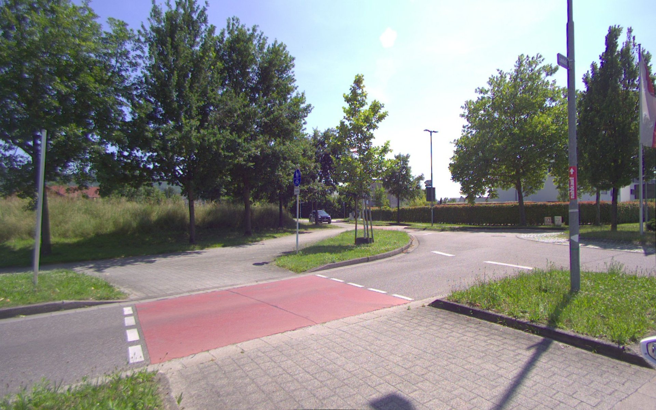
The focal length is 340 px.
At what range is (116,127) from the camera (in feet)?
47.4

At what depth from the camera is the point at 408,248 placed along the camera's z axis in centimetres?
1364

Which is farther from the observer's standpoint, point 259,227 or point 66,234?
point 259,227

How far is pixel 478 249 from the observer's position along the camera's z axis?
1244 cm

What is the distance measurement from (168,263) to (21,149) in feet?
26.5

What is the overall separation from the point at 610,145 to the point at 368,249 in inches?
587

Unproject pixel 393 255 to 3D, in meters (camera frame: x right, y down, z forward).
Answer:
(2.23, 1.62, 11.88)

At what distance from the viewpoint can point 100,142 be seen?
43.7ft

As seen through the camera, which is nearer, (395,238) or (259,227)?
(395,238)

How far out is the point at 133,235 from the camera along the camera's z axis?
59.9ft

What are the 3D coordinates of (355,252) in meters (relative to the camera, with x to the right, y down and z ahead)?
(0.84, 1.45, 11.17)

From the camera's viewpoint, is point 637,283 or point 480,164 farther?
point 480,164

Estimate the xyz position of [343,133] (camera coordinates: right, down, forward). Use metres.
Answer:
(0.57, -3.08, 14.61)

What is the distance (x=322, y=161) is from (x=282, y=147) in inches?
666

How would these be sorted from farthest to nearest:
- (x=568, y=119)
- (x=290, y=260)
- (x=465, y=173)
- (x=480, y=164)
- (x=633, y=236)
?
1. (x=465, y=173)
2. (x=480, y=164)
3. (x=633, y=236)
4. (x=290, y=260)
5. (x=568, y=119)

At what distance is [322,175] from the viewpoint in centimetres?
3569

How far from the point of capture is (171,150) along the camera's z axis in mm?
14674

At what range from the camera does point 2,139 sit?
13.1 m

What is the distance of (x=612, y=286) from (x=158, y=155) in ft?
53.4

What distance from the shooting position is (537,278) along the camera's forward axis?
574 cm

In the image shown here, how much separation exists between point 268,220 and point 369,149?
16.4m

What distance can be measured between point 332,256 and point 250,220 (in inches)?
686

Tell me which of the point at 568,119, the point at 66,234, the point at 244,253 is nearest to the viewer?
the point at 568,119
